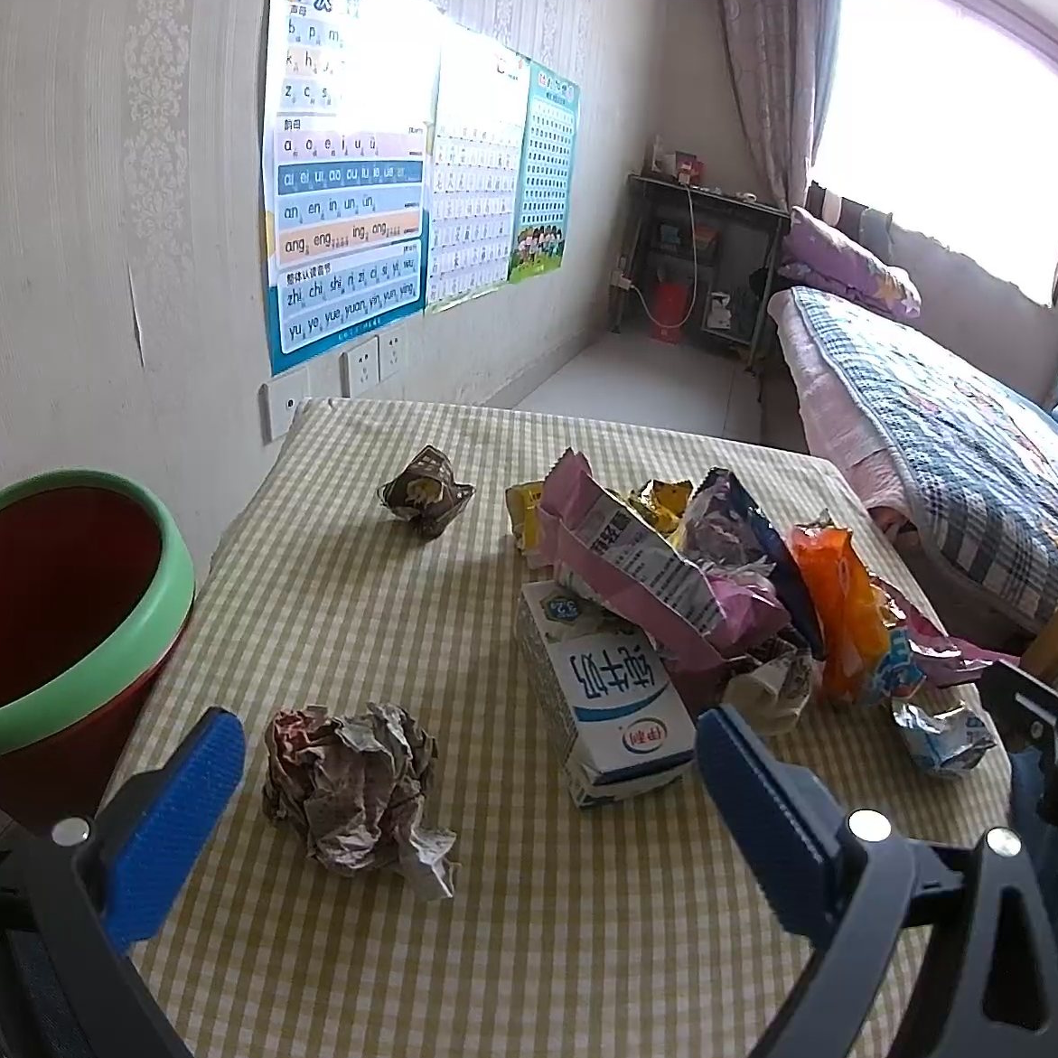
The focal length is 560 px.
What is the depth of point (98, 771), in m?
0.23
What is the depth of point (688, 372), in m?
1.97
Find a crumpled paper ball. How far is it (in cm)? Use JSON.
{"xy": [356, 785], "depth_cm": 19.1}
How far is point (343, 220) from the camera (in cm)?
67.5
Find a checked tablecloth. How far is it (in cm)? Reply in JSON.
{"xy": [476, 963], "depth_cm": 16.9}
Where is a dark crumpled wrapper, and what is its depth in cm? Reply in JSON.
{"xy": [422, 491], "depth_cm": 34.4}
